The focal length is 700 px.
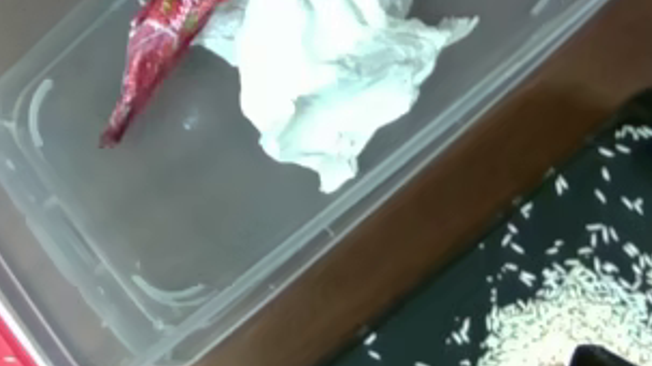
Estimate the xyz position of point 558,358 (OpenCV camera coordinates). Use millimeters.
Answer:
(108, 82, 357)

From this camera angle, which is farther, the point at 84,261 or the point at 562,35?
the point at 84,261

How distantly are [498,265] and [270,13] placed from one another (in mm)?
165

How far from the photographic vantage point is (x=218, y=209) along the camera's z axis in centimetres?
36.5

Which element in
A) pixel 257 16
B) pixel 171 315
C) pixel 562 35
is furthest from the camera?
pixel 171 315

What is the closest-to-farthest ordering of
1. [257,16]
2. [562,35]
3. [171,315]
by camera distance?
[562,35]
[257,16]
[171,315]

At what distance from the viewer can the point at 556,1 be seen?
14.36 inches

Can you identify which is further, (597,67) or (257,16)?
(597,67)

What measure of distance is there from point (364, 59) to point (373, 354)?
0.475 feet

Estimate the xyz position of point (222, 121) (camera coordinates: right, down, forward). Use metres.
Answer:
(-0.056, -0.033, 0.369)

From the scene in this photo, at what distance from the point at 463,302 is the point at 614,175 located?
96 millimetres

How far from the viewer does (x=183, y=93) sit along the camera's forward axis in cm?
37.1

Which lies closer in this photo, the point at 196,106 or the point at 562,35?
the point at 562,35

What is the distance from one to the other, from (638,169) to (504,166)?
2.43 inches

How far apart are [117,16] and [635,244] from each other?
29.1cm

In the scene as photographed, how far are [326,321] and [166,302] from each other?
0.082 meters

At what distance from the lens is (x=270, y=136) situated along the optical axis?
346 mm

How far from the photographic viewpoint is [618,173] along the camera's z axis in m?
0.363

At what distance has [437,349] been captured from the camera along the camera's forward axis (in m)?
0.358

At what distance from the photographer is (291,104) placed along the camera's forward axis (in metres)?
0.340

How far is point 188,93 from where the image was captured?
371 millimetres

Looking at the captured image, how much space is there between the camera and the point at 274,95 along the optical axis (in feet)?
1.108

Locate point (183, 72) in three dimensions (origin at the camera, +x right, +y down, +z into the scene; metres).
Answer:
(-0.078, -0.061, 0.372)
